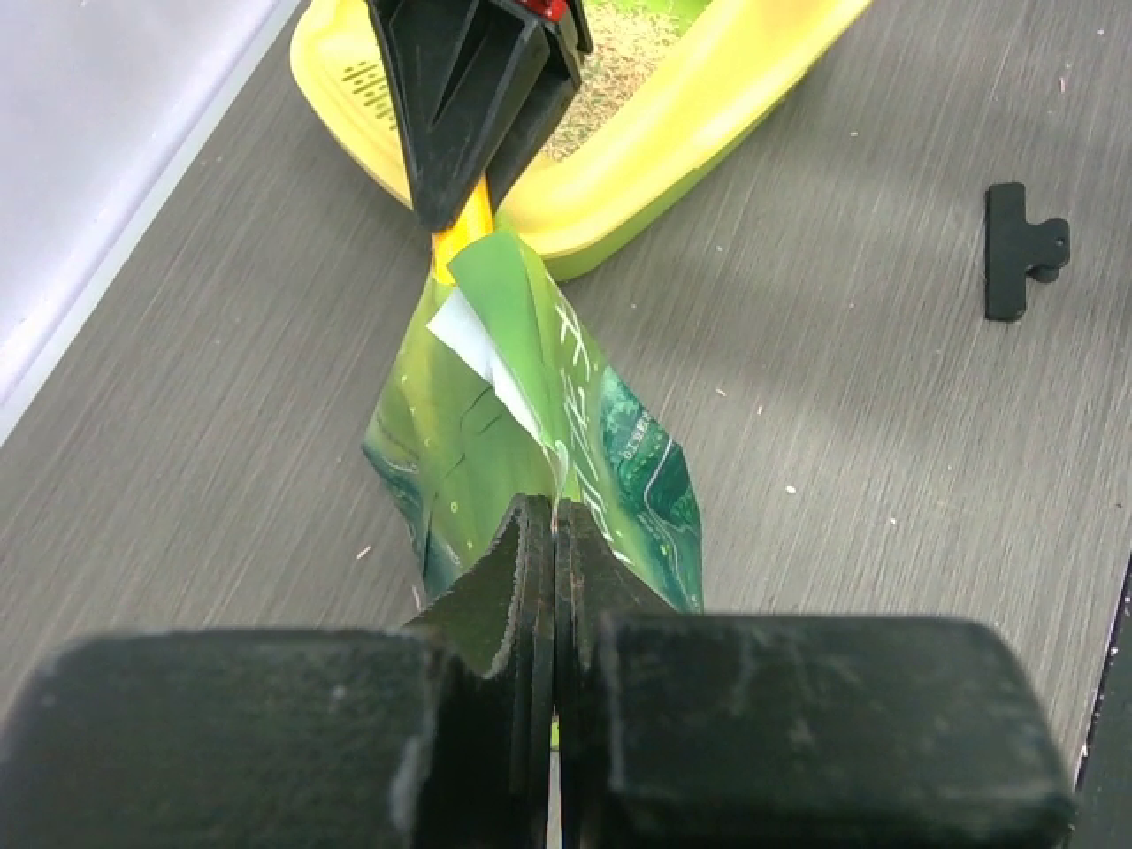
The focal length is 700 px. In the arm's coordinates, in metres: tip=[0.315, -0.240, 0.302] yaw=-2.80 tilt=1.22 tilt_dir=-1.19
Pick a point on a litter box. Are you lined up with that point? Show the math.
Litter box: at (740, 53)
Spot straight below the gripper: (614, 614)
Gap right in the picture ≈ 0.085 m
Gap up in the picture ≈ 0.291 m
Picture right, in the arm's axes = (cos(yaw), sin(yaw)) = (cos(-2.80), sin(-2.80)) = (-0.942, -0.335)
Picture up, in the arm's axes = (-sin(yaw), cos(yaw)) = (0.335, -0.942)
Move = gap right × picture right + gap up × picture up = 0.085 × (-0.942, -0.335) + 0.291 × (0.335, -0.942) = (0.017, -0.303) m
New position = tip + move = (0.315, -0.240) + (0.017, -0.303) = (0.332, -0.543) m
Distance to move = √(0.017² + (-0.303)²) = 0.303 m
Lined up (within 0.02 m)? 0.303 ≥ 0.02, so no
